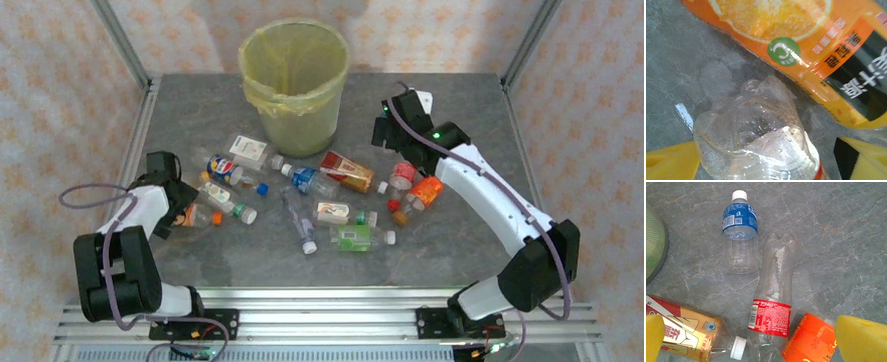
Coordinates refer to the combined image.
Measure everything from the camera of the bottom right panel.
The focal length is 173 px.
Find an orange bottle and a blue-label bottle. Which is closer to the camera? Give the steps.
Orange bottle: at (809, 343), depth: about 23.3 cm
Blue-label bottle: at (740, 238), depth: about 28.7 cm
Compare the depths: 23.3 < 28.7
Answer: orange bottle
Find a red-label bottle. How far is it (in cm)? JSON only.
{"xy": [771, 299], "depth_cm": 25.1}
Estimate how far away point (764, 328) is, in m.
0.239
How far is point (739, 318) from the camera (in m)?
0.303
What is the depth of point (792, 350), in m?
0.240
